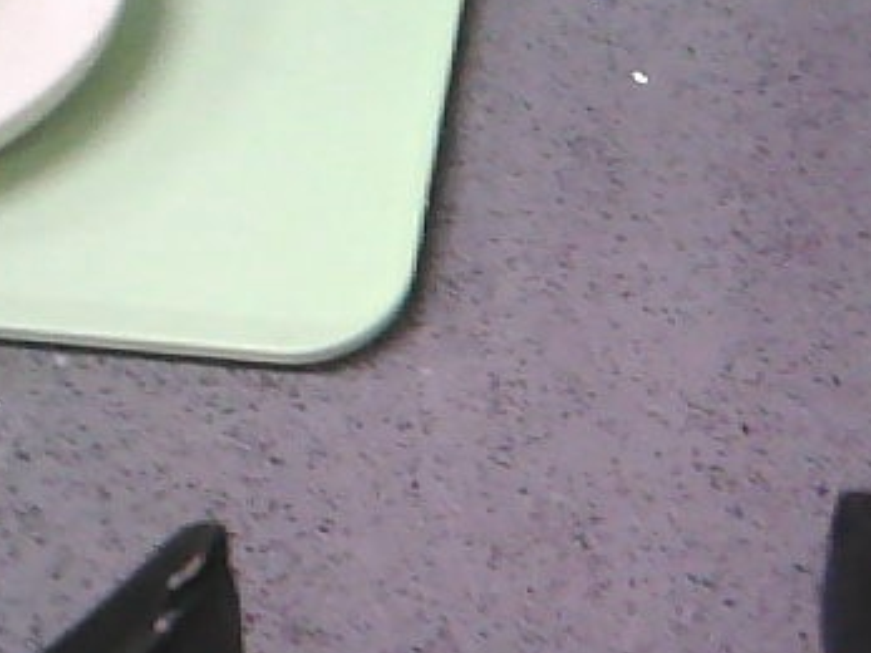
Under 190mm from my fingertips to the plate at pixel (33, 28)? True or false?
False
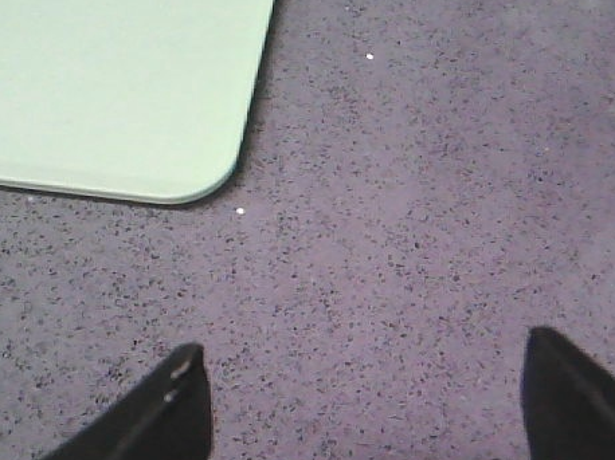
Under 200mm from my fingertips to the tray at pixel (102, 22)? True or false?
False
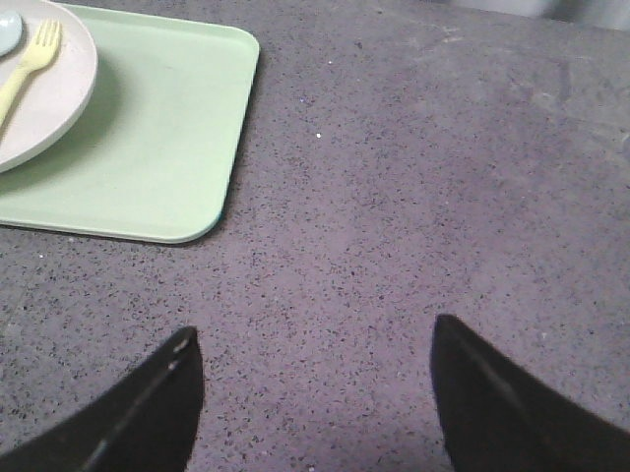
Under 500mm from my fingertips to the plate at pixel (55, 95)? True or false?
True
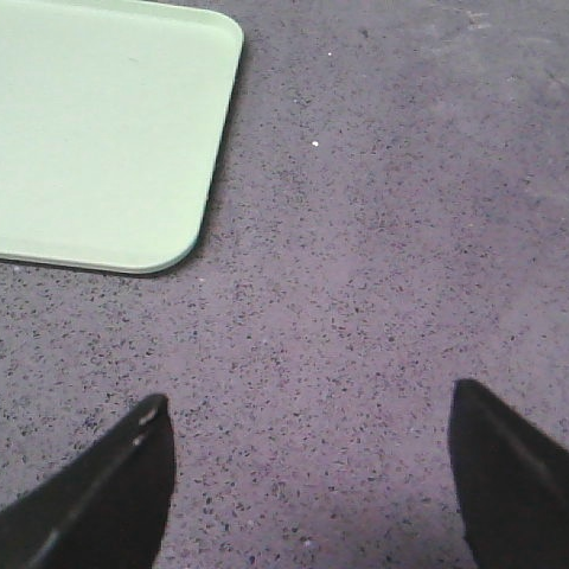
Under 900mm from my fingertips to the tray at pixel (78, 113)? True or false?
True
